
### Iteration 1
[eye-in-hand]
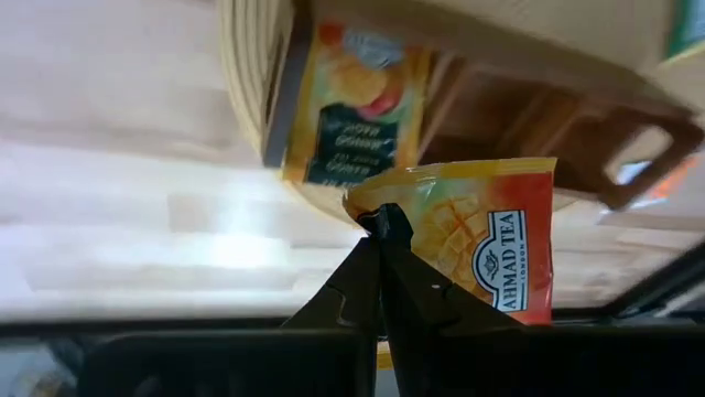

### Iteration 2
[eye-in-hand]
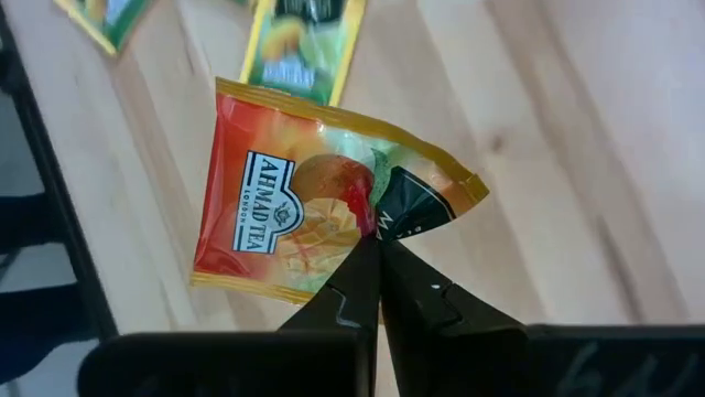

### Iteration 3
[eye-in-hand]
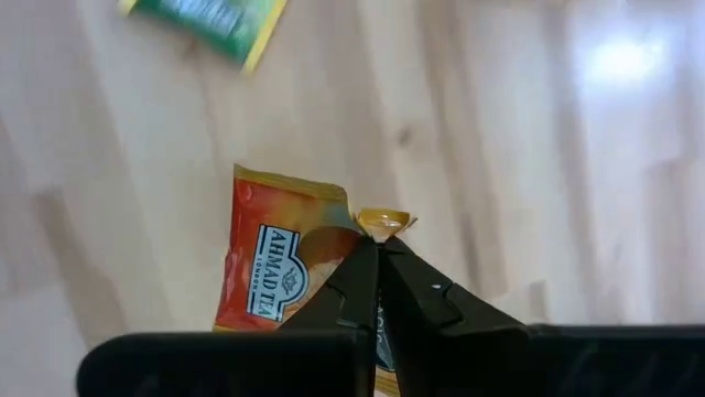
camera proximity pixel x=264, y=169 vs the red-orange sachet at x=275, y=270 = the red-orange sachet at x=275, y=270
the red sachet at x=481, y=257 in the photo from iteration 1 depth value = 112 millimetres
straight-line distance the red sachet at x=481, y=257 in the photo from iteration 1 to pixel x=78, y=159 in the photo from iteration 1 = 238 millimetres
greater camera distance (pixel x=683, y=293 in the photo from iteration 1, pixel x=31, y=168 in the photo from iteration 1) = pixel x=683, y=293 in the photo from iteration 1
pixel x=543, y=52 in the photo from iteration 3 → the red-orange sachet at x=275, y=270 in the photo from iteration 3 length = 208 millimetres
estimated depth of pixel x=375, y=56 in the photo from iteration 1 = 173 millimetres
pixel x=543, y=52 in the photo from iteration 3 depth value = 217 millimetres
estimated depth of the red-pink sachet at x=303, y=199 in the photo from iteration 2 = 108 millimetres
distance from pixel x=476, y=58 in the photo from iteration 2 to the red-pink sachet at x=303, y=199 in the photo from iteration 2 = 131 millimetres
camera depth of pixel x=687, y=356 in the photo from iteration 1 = 35 millimetres
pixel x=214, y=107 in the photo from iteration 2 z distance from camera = 225 millimetres
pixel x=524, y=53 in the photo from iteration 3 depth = 215 millimetres
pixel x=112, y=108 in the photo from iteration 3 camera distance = 169 millimetres
